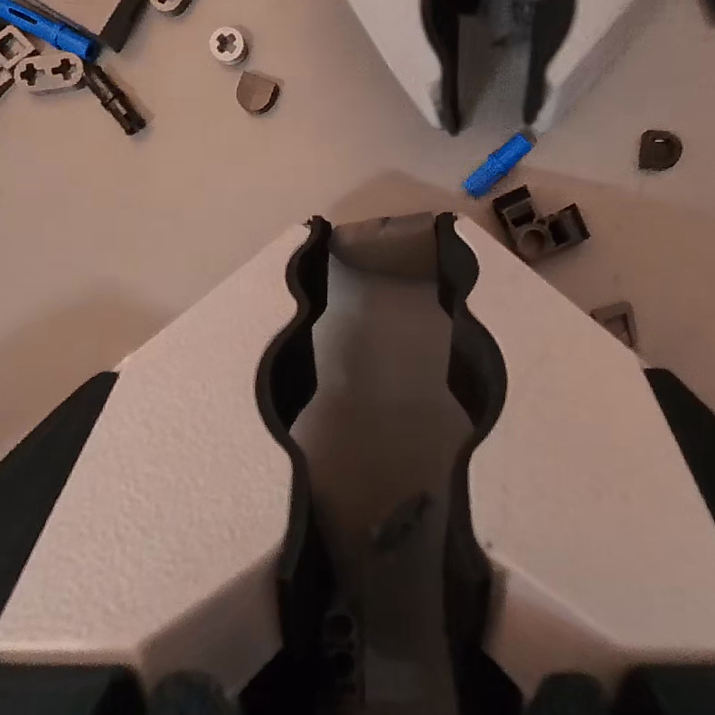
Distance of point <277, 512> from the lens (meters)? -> About 0.077 meters
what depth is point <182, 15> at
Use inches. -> About 6.2 inches
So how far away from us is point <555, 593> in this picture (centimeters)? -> About 6.8 centimeters
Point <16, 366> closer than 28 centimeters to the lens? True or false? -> True
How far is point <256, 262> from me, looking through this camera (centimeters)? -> About 11.6 centimeters
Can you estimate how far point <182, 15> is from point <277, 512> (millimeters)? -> About 127 millimeters
